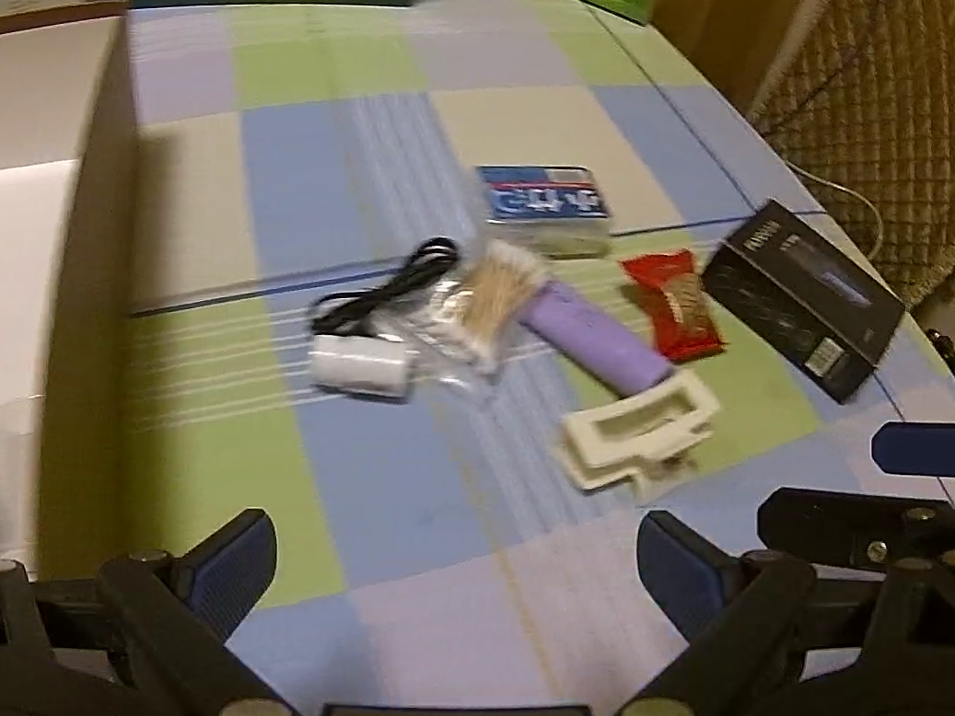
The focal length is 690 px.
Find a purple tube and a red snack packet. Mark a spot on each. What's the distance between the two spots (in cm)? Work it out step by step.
Purple tube: pixel (591, 335), depth ≈ 35.4 cm
Red snack packet: pixel (674, 307), depth ≈ 37.0 cm
Difference in the image plane ≈ 5.4 cm
Depth difference = 37.0 − 35.4 = 1.6 cm
Distance = √(difference in the image plane² + depth difference²) = √(5.4² + 1.6²) = 5.6 cm
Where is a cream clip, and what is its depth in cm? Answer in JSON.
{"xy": [637, 436], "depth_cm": 32.3}
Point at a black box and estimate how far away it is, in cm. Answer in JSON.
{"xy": [798, 298], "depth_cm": 37.0}
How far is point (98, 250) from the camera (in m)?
0.270
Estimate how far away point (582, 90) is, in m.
0.536
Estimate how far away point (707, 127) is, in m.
0.542
